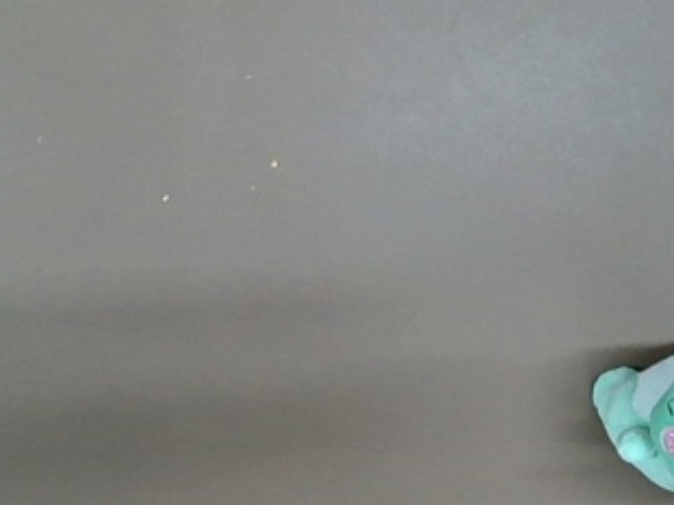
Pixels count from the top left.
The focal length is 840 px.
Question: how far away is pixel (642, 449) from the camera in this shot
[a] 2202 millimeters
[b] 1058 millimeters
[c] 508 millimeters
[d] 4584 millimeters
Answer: [c]

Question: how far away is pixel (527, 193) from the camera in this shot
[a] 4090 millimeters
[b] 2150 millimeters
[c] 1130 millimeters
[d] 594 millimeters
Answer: [d]

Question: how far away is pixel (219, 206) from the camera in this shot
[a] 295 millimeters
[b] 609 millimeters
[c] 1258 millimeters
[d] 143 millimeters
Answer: [b]

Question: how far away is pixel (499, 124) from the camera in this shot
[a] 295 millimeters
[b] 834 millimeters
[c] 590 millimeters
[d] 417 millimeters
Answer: [c]

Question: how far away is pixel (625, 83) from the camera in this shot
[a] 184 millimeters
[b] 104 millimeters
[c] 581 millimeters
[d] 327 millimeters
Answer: [c]

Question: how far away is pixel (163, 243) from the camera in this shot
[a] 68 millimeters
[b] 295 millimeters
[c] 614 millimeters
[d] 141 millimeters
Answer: [c]

